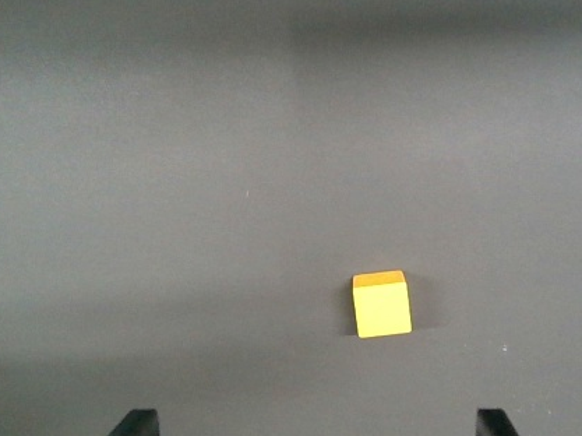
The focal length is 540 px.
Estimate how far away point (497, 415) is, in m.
0.141
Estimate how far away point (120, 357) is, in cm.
57.0
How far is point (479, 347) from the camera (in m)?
0.563
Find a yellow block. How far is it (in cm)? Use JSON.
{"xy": [377, 291], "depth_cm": 50.2}
